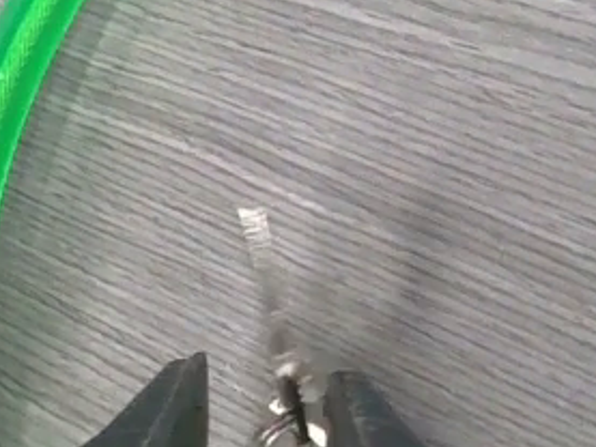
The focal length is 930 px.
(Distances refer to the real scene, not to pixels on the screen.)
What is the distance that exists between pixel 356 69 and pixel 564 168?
44 mm

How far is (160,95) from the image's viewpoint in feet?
0.645

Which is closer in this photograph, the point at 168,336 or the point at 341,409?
the point at 341,409

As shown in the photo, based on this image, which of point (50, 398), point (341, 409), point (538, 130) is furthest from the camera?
point (50, 398)

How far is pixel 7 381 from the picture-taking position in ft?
0.663

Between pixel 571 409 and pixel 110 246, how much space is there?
0.323 ft

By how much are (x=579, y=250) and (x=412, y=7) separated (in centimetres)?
5.6

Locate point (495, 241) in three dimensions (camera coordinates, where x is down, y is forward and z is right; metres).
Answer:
(0.004, 0.174, 0.036)

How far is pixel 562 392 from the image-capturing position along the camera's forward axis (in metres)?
0.168

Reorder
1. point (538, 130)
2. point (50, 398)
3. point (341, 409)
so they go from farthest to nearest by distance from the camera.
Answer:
point (50, 398), point (538, 130), point (341, 409)

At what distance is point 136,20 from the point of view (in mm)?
200

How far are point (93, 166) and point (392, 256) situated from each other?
68mm

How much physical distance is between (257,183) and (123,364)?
4.8 cm

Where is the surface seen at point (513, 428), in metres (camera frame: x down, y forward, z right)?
(0.038, 0.170, 0.039)

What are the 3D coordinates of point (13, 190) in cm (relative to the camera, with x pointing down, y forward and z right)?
(-0.7, 20.6, -6.3)

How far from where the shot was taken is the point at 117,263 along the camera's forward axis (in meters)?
0.197

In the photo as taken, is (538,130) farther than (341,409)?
Yes

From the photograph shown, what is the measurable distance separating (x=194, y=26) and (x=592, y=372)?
0.343ft

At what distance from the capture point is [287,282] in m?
0.185

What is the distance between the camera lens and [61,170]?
202 millimetres

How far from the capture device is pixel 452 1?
18.0 cm

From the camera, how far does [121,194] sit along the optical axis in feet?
0.648
